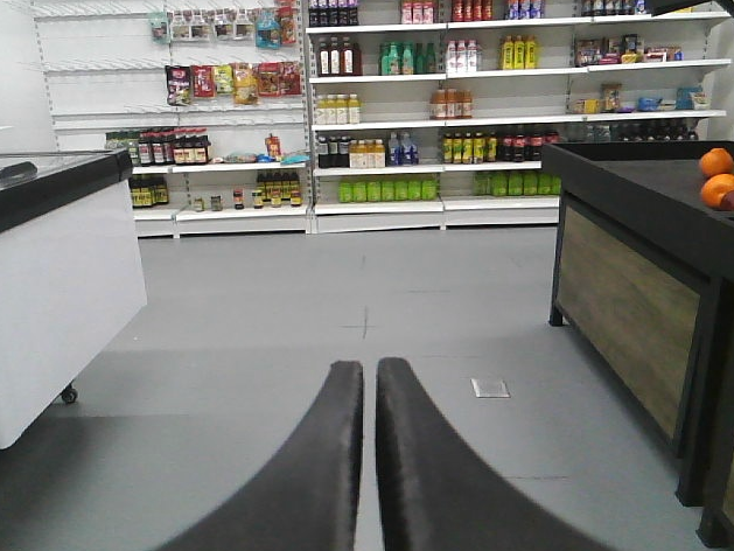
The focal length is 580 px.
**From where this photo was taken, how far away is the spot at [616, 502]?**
1.47 m

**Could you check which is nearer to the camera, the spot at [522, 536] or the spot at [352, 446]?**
the spot at [522, 536]

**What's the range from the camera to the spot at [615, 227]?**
1.73 m

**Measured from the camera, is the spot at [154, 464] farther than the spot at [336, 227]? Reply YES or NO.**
NO

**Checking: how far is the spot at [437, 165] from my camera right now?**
3.91 m

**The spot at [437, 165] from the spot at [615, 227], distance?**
2.27 m

